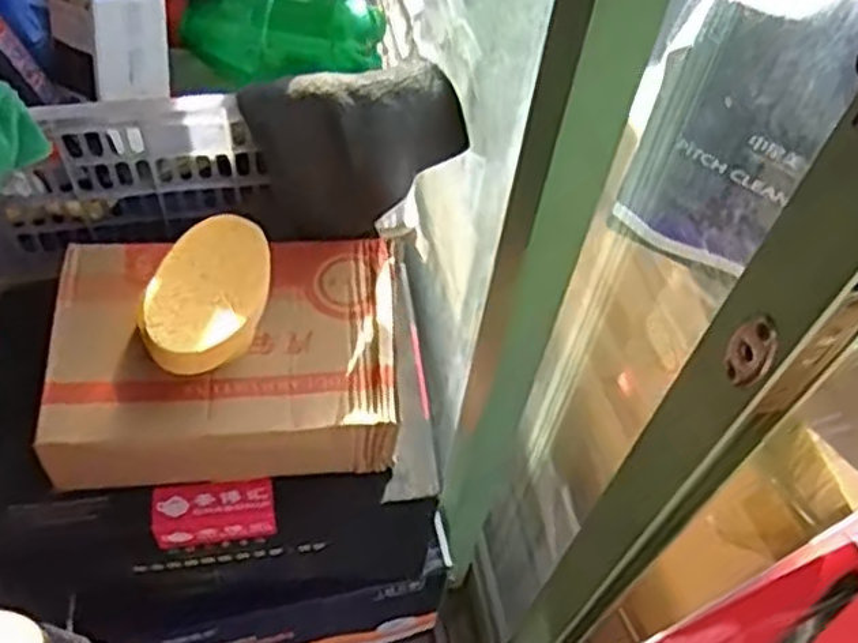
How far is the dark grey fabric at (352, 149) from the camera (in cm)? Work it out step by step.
Edges: (252, 138), (469, 139)
Real size ~ 19.7 cm
Apparent size = sqrt((469 - 252)**2 + (139 - 138)**2) = 217 px
Focal length ~ 890 px
Depth = focal length * real size / apparent size = 890 * 19.7 / 217 = 80.8 cm
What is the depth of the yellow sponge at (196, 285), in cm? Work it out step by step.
Edges: (204, 219), (204, 373)
Real size ~ 13.1 cm
Apparent size = 373 - 219 = 154 px
Depth = focal length * real size / apparent size = 890 * 13.1 / 154 = 75.7 cm
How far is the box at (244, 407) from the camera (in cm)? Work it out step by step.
Edges: (46, 365), (394, 365)
Real size ~ 31.0 cm
Apparent size = 394 - 46 = 348 px
Depth = focal length * real size / apparent size = 890 * 31.0 / 348 = 79.3 cm
